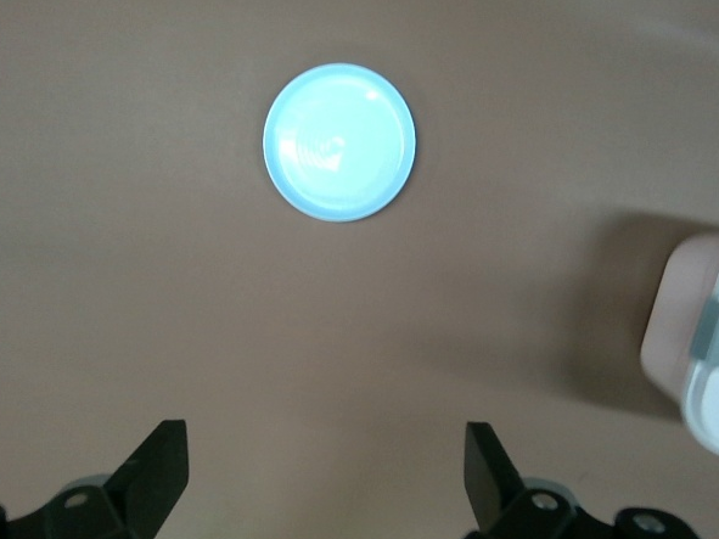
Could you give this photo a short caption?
Gripper above a mostly bare surface
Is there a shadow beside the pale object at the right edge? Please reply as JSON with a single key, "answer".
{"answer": "yes"}
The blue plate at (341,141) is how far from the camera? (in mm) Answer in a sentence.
Measured from the camera, the blue plate at (341,141) is 577 mm away.
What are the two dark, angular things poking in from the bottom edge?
They look like the fingers of a gripper.
